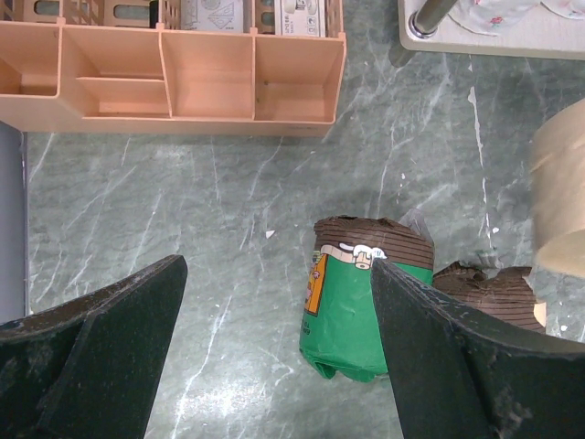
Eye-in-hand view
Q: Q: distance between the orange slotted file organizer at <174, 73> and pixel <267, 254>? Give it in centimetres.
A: Roughly 20.5 cm.
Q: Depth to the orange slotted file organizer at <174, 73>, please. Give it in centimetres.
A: Somewhere near 34.9 cm.
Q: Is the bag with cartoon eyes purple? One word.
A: No
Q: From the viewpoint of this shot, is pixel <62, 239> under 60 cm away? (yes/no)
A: Yes
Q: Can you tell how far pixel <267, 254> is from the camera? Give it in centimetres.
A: Looks like 38.8 cm.
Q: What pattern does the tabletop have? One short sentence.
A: It has a grey marble pattern with pale veins.
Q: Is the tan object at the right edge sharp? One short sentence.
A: No, the tan object looks blurred.
